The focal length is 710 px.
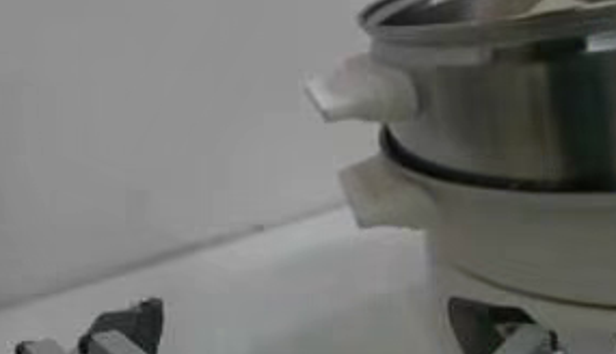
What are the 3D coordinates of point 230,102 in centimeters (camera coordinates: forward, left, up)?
(69.2, 7.7, 7.3)

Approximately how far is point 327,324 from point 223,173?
0.772 ft

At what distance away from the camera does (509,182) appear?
30.2 centimetres

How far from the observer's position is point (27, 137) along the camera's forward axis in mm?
665

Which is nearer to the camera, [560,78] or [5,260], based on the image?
[560,78]

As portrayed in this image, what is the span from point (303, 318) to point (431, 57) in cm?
29.4

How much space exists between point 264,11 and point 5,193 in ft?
1.009

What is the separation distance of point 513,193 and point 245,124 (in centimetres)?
43.3

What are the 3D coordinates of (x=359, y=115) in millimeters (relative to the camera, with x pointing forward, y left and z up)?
(335, -24, 29)

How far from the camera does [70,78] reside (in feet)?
2.155

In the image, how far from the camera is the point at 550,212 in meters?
0.295

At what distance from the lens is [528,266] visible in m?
0.317

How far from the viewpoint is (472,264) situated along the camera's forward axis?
1.133 ft

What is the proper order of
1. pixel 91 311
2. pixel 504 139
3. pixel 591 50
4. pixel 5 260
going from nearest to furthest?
pixel 591 50, pixel 504 139, pixel 91 311, pixel 5 260

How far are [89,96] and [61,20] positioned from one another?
2.94 inches

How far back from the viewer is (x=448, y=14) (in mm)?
466

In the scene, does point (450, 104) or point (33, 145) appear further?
point (33, 145)

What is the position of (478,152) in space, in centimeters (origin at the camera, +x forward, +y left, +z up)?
(30.9, -7.3, 1.1)

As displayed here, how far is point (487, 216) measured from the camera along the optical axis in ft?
1.048

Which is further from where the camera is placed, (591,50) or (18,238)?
(18,238)

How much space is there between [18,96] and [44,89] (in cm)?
2.5

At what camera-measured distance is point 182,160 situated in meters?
0.701

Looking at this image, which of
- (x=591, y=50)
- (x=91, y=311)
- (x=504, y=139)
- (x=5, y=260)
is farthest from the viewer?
(x=5, y=260)
